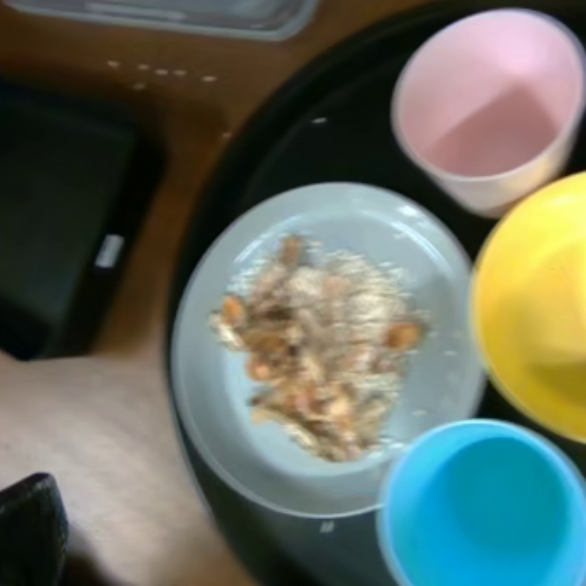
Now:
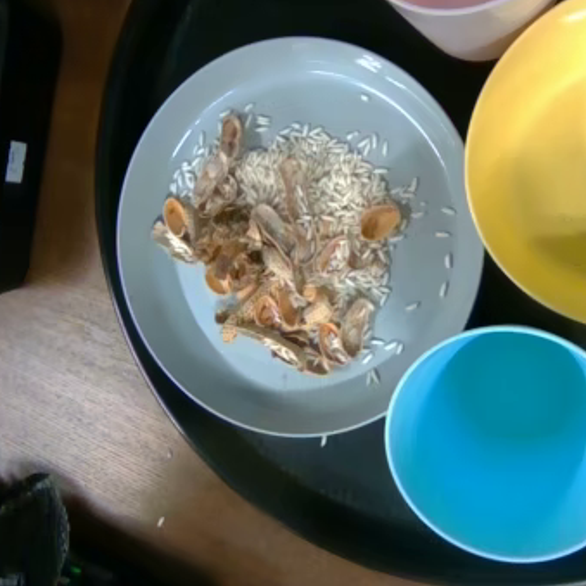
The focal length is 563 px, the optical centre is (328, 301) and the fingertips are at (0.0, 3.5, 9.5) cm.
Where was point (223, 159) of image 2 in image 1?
[277, 270]
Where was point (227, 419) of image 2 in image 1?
[243, 493]
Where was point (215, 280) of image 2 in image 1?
[253, 368]
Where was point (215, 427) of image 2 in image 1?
[231, 501]
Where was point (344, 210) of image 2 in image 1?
[371, 322]
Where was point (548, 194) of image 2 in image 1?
[544, 329]
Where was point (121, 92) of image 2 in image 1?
[206, 207]
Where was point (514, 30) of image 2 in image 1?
[516, 198]
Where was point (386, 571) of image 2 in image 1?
out of view
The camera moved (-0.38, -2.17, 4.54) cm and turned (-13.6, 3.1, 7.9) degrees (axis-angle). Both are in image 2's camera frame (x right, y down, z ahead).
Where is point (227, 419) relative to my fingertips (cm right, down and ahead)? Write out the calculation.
Same point in image 1: (243, 493)
Lens distortion: small
Corrected for the turn = (243, 493) rotated by (13.6, -3.1, -7.9) degrees = (234, 365)
Shift in y = 365 - 419 = -54 px
Pixels from centre = 365 - 301 = 64 px
Depth = (focal length * move down - pixels from centre * move ahead) / shift = (563 * (-2.17) - 64 * 4.54) / (-54) = (-1221.71 - 290.56) / (-54) = -1512.27 / (-54) = 28.0 cm
Right of the camera = (x - centre x) * depth / focal length = (227 - 328) * 28.0 / 563 = -5.0 cm
Down from the camera = (y - centre y) * depth / focal length = (419 - 301) * 28.0 / 563 = 5.9 cm
Offset = (right, down, depth) - fingertips = (-5.0, 5.9, 28.0) - (0.0, 3.5, 9.5) = (-5.0, 2.4, 18.5) cm
Between the fingers? no
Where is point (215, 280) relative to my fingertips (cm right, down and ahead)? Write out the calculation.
Same point in image 1: (253, 368)
Lens distortion: small
Corrected for the turn = (253, 368) rotated by (13.6, -3.1, -7.9) degrees = (223, 246)
Shift in y = 246 - 280 = -34 px
Pixels from centre = 246 - 301 = -55 px
Depth = (focal length * move down - pixels from centre * move ahead) / shift = (563 * (-2.17) - (-55) * 4.54) / (-34) = (-1221.71 - (-249.7)) / (-34) = -972.01 / (-34) = 28.6 cm
Right of the camera = (x - centre x) * depth / focal length = (215 - 328) * 28.6 / 563 = -5.7 cm
Down from the camera = (y - centre y) * depth / focal length = (280 - 301) * 28.6 / 563 = -1.1 cm
Offset = (right, down, depth) - fingertips = (-5.7, -1.1, 28.6) - (0.0, 3.5, 9.5) = (-5.7, -4.6, 19.1) cm
Between the fingers? no
